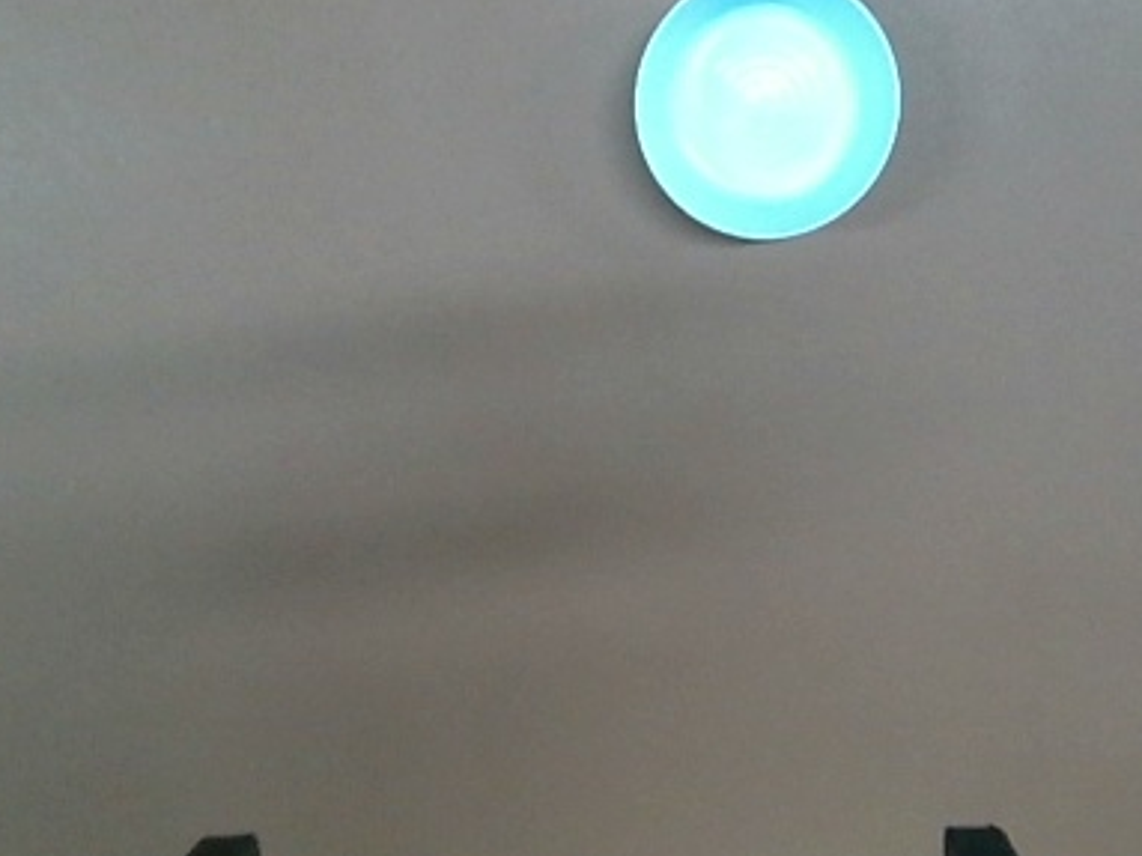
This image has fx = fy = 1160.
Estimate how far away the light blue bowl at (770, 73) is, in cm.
54.9
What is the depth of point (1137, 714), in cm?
63.4
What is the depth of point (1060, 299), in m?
0.578
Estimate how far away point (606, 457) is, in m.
0.608
